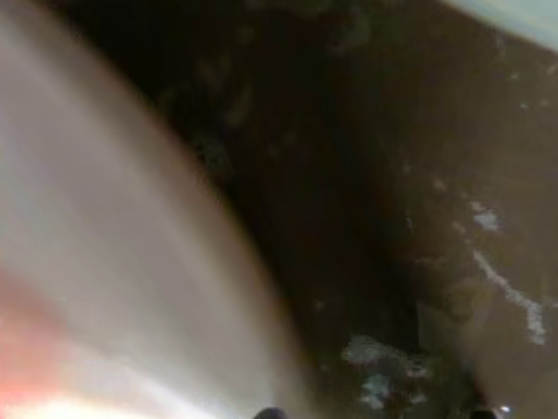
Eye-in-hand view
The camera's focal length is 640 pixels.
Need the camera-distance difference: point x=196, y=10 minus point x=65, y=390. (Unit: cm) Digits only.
-3.1
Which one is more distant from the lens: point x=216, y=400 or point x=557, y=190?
point x=216, y=400
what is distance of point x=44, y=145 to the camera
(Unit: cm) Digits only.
8.6
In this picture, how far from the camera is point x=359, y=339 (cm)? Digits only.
8.7
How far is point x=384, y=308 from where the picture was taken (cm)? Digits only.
8.3
